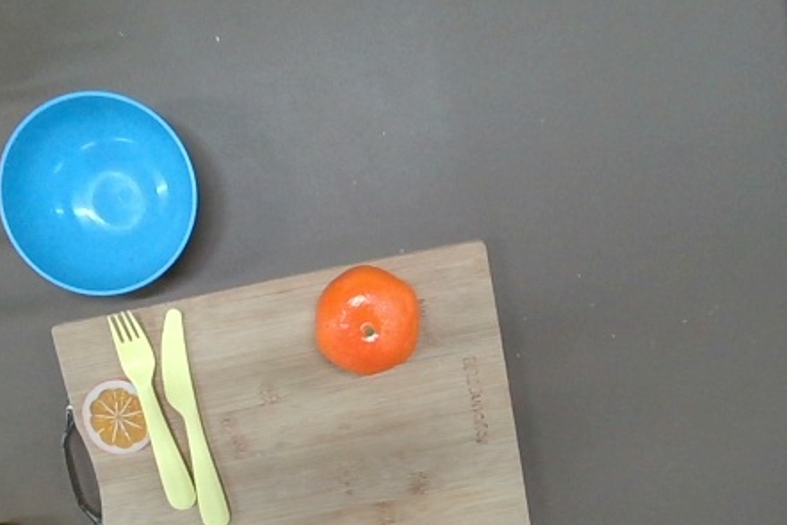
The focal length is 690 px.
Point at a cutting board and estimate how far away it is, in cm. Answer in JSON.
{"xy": [349, 472], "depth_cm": 53.2}
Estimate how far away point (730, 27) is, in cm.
49.2
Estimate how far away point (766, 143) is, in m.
0.504
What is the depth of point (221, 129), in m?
0.506
